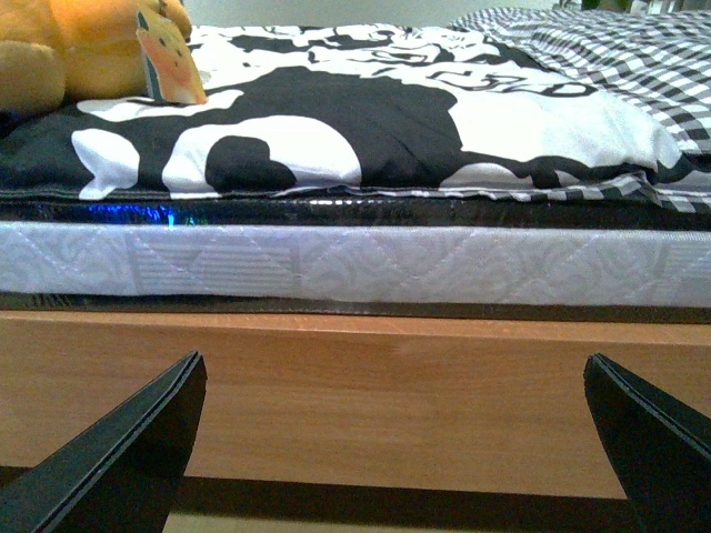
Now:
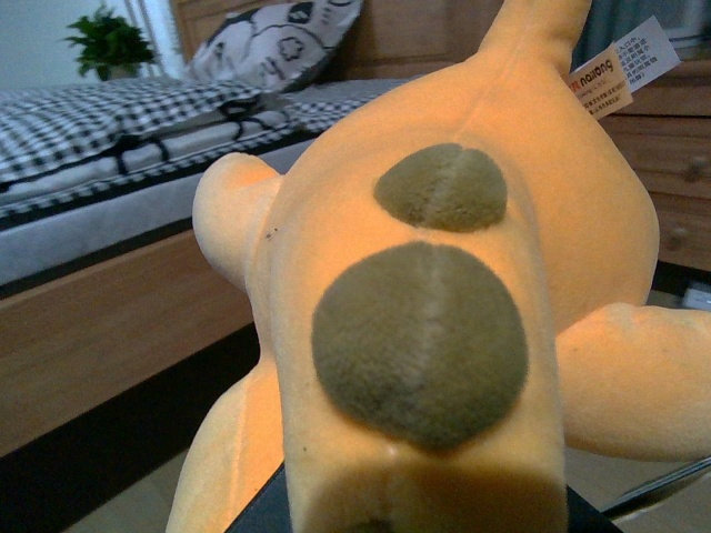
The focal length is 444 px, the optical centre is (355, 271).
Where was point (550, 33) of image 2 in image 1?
out of view
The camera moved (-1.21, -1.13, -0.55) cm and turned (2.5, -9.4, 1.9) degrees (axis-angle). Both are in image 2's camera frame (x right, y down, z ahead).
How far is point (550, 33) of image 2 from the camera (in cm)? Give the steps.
In image 1: out of view, so can't triangulate
Depth by eye ≈ 14.4 cm
